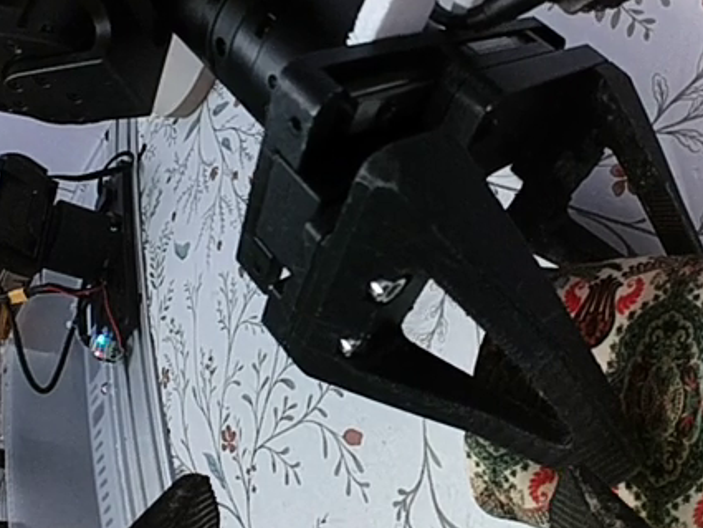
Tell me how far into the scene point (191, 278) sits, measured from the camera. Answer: Close to 14.7in.
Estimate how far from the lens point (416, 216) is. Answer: The depth is 3.5in.
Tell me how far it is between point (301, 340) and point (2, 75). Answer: Roughly 5.9in in a straight line.
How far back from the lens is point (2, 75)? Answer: I'd say 6.7in.
